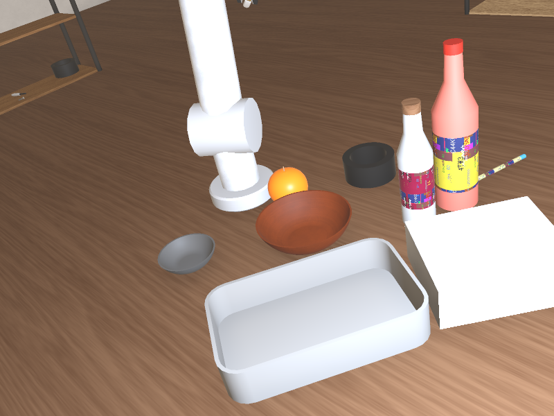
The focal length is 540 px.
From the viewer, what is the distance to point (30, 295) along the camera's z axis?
1.034 metres

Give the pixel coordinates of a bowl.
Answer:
(304,221)

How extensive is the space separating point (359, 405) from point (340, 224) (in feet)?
1.219

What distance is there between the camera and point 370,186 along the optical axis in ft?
3.603

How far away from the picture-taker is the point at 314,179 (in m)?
1.171

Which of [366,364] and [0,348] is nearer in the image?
[366,364]

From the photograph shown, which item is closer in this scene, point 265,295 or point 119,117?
point 265,295

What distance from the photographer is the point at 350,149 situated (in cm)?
115.1

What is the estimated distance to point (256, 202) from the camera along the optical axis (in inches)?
44.01

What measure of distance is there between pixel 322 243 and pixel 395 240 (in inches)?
5.47

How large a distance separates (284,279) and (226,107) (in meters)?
0.371

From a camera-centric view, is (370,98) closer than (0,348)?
No

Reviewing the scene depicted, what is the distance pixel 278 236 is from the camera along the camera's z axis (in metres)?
1.008

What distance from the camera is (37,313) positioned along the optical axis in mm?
982

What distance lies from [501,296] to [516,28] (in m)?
1.233

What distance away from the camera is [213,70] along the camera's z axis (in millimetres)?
1012

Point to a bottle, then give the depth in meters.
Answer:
[455,135], 0.895 meters

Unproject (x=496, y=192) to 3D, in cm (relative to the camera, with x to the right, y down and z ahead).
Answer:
(40.9, -2.9, 100.2)

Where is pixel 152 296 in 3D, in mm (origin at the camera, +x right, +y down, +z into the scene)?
(-222, 157, 956)
